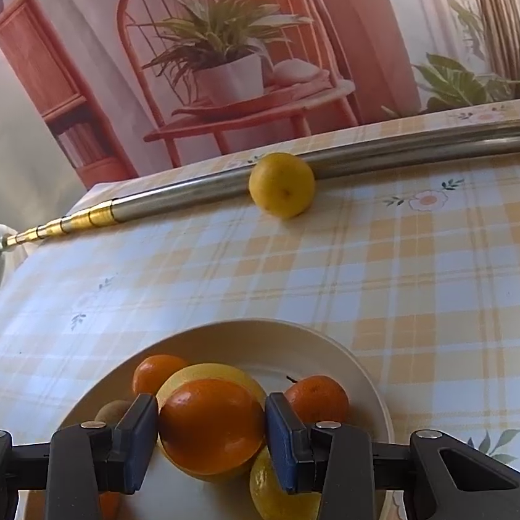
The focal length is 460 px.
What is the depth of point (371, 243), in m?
0.316
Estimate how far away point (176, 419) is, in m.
0.130
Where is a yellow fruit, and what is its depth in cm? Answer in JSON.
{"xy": [282, 181], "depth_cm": 35.8}
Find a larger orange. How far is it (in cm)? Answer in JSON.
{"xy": [210, 424], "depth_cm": 12.8}
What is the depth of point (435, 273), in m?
0.267
